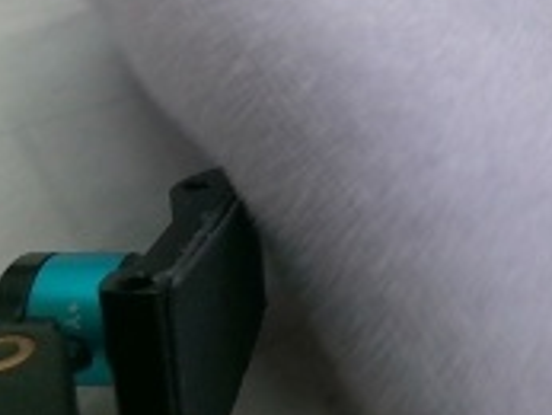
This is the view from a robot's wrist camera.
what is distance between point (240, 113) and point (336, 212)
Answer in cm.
1.6 cm
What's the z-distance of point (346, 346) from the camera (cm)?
8.3 cm
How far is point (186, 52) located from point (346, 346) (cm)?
4.0 cm
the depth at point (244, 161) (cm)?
8.4 cm
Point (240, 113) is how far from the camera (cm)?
8.3 cm
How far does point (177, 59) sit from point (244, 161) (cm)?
1.5 cm
